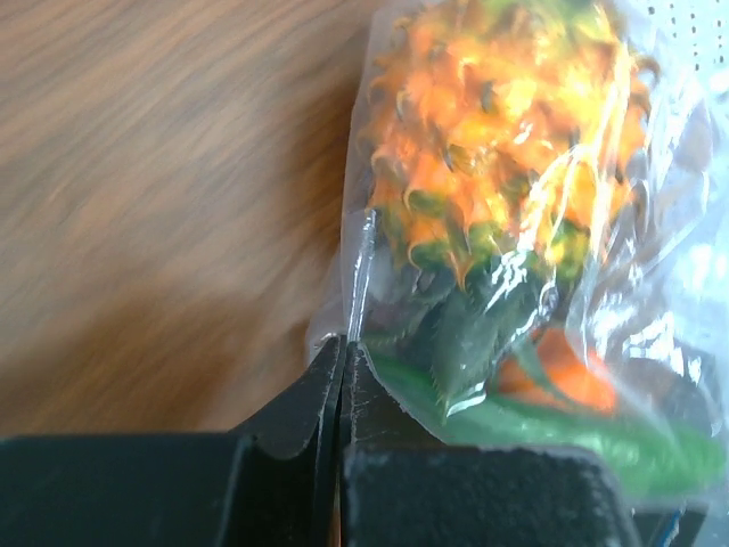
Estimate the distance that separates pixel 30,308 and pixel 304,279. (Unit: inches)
Straight line: 3.8 in.

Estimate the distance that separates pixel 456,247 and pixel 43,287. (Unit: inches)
Straight line: 5.4 in.

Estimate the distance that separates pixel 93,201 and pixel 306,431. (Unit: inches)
Straight line: 4.8 in.

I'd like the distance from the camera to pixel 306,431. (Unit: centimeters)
Close to 7.6 cm.

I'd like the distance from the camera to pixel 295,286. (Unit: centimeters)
I'd estimate 19.1 cm.

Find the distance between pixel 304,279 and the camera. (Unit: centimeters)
I'd estimate 19.3 cm.

